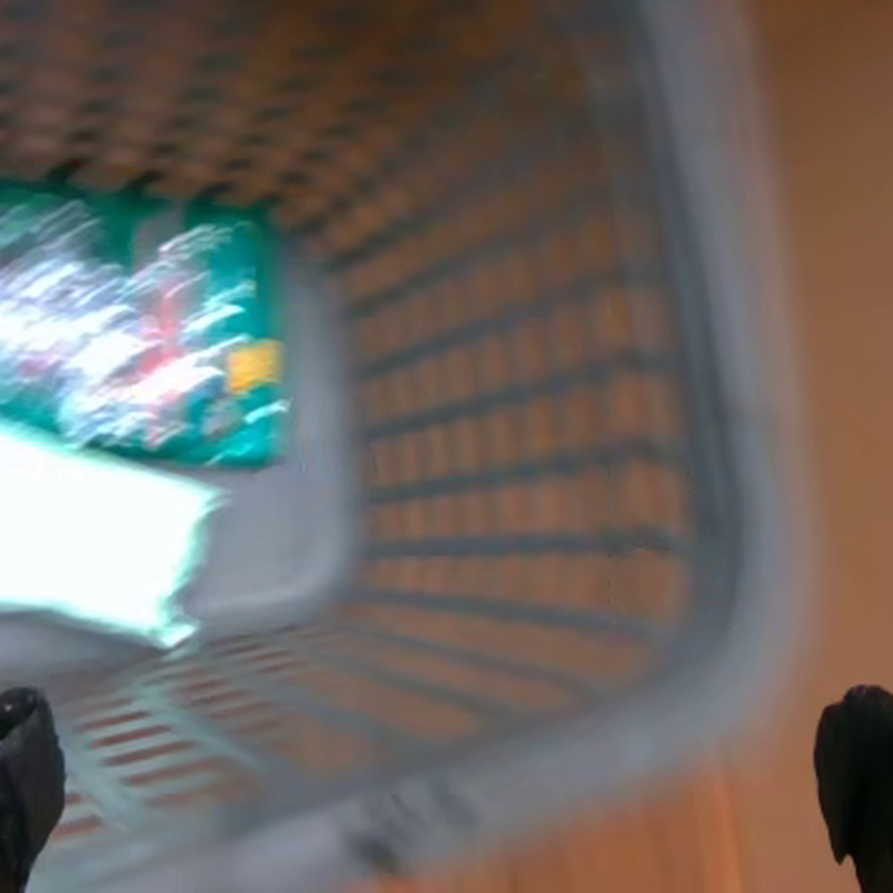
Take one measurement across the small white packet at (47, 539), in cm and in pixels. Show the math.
Physical span ≈ 7.7 cm
Edges: (40, 614), (58, 446)
Span in pixels = √((58 − 40)² + (614 − 446)²) = 169 px
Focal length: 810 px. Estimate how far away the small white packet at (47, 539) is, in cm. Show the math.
Depth = focal length × physical span / span in pixels = 810 × 7.7 / 169 = 36.9 cm
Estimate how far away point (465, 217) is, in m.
0.372
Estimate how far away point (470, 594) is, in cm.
36.9
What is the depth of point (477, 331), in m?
0.373
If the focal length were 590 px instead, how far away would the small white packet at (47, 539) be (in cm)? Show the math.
Depth = focal length × physical span / span in pixels = 590 × 7.7 / 169 = 26.9 cm
